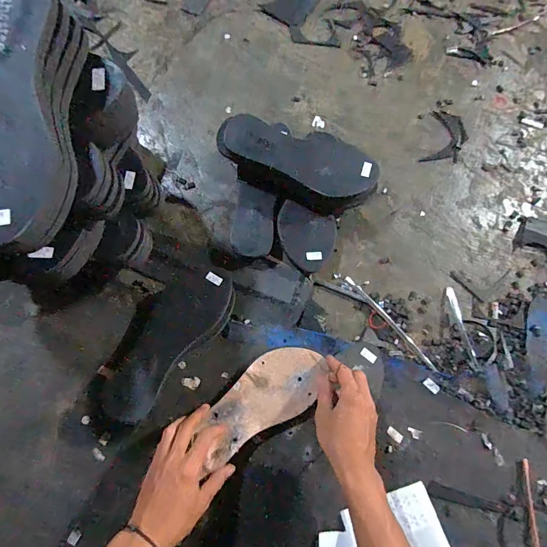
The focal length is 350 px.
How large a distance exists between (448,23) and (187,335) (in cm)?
78.4

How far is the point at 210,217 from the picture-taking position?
59.0cm

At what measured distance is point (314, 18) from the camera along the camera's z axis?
69.1 cm

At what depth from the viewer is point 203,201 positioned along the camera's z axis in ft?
1.955

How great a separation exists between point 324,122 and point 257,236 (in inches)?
9.99

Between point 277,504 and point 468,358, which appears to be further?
point 468,358

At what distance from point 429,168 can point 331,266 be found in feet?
0.852

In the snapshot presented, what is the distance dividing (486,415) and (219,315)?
425 mm

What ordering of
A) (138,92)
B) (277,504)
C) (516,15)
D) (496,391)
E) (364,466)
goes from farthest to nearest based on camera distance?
(516,15), (138,92), (496,391), (277,504), (364,466)

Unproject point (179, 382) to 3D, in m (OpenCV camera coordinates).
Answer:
(-0.137, 0.158, 0.514)

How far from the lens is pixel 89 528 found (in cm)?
44.9

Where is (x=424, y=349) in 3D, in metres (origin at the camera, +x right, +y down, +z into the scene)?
(0.241, 0.122, 0.564)

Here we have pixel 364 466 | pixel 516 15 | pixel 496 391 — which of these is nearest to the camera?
pixel 364 466

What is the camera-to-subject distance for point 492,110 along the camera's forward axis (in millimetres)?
663

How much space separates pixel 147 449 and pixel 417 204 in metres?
0.573

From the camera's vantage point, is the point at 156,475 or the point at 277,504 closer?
the point at 156,475

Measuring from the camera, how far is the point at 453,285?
0.590 meters

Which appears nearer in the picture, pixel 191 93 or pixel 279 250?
pixel 279 250

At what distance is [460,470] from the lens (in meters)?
0.512

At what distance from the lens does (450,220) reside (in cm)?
61.2

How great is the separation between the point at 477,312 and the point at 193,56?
678mm

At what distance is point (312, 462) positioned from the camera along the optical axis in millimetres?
499

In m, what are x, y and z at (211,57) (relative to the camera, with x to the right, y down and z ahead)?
(-0.115, -0.402, 0.657)
